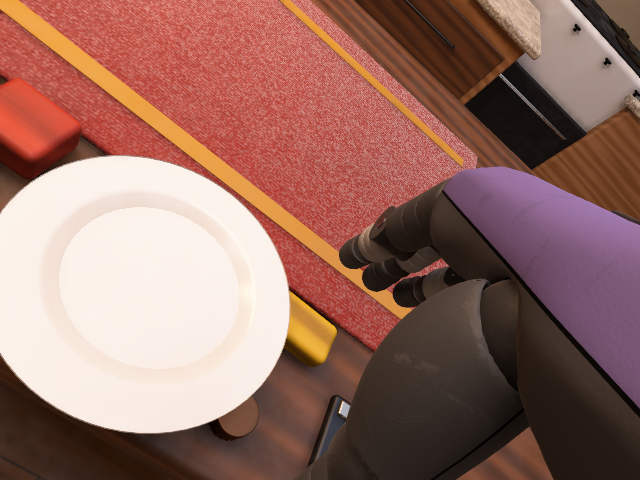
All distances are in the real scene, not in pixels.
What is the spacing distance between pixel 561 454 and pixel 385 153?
743mm

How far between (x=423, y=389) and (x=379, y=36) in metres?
1.052

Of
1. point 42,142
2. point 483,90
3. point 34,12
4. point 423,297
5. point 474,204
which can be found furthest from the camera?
point 483,90

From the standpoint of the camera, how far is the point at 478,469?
57.3cm

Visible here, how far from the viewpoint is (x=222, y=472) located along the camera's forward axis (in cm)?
39.9

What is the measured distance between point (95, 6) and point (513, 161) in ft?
3.123

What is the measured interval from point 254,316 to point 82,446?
2.744ft

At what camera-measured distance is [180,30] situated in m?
0.625

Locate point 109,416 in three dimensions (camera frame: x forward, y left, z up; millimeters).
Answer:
(313, 149, -125)

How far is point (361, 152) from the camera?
0.737 meters

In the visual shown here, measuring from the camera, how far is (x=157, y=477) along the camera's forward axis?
1.048 meters

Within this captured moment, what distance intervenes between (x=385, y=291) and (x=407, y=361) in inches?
21.05

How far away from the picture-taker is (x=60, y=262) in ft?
1.167

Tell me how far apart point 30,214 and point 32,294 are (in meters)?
0.068

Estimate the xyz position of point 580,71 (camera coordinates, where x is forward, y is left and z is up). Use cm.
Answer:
(220.7, -130.4, 84.3)

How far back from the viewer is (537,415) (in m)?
0.066

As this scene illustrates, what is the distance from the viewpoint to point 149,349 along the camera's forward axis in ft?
1.193

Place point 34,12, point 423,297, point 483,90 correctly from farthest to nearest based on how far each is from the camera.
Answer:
point 483,90
point 34,12
point 423,297

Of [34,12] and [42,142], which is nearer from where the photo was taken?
[42,142]

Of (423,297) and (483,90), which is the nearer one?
(423,297)

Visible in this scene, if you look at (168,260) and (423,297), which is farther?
(168,260)

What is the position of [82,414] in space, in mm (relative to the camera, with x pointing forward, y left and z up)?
(304, 163, -120)

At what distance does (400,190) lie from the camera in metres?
0.750
